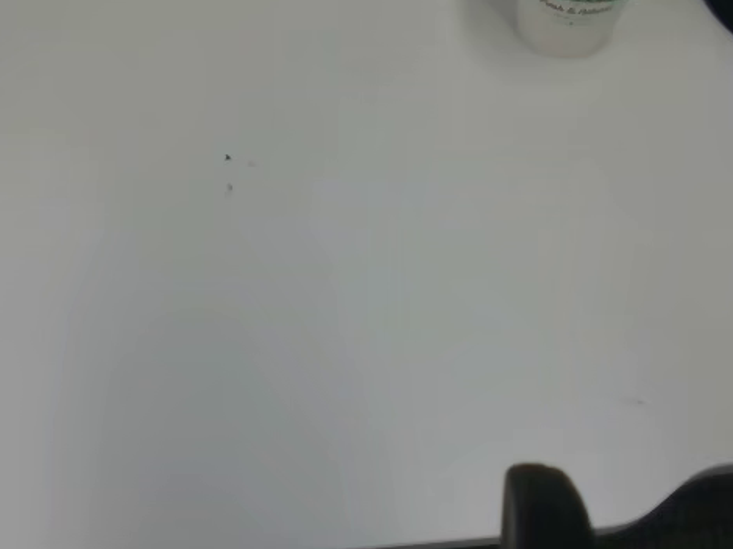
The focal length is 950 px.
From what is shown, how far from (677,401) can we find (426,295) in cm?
14.1

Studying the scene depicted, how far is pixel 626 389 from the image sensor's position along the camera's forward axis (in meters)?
0.500

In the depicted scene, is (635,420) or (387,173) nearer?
(635,420)

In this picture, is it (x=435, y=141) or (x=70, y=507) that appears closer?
(x=70, y=507)

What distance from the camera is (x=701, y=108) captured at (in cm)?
58.3

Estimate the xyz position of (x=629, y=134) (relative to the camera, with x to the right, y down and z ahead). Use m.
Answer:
(0.155, -0.082, 0.575)

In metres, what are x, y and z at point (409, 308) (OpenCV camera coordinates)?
(0.023, 0.018, 0.522)

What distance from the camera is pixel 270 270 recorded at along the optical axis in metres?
0.533

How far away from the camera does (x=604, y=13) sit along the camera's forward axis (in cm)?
56.0

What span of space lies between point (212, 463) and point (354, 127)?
0.725 ft

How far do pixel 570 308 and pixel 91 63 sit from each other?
328 millimetres

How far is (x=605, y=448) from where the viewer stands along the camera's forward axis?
1.590 ft

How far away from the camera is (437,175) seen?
56.2 centimetres

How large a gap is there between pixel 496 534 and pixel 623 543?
96.9 centimetres

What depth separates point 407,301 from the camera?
20.60 inches

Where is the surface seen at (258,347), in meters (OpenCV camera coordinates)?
(-0.058, 0.039, 0.511)

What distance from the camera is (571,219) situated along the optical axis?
54.8 centimetres

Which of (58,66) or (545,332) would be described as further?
(58,66)

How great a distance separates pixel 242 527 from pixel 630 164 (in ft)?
0.993

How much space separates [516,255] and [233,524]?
214 mm

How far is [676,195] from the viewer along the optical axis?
555 millimetres
